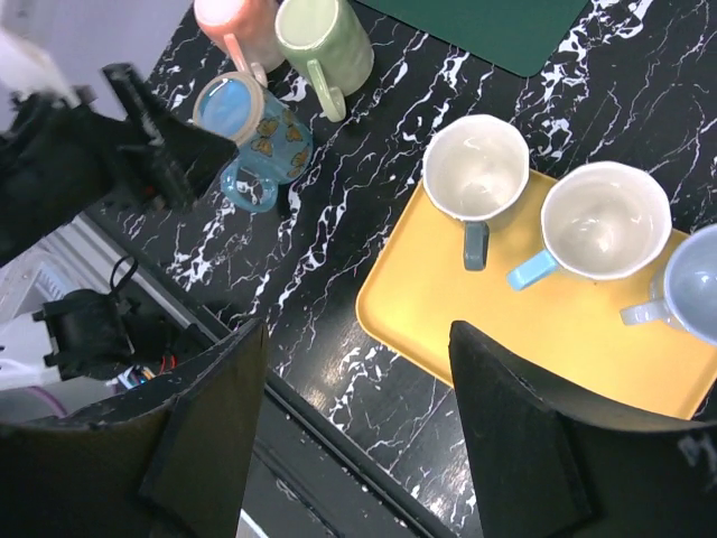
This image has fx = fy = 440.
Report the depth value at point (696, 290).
35.8 cm.
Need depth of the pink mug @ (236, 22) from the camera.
47.2 cm.
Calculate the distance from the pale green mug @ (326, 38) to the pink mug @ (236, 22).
11.8 cm.
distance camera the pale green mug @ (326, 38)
42.8 cm.
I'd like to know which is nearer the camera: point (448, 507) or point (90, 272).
Point (448, 507).
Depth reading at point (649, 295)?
38.1 cm.
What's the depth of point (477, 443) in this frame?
11.3 cm.
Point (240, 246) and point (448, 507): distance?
37.0 cm.
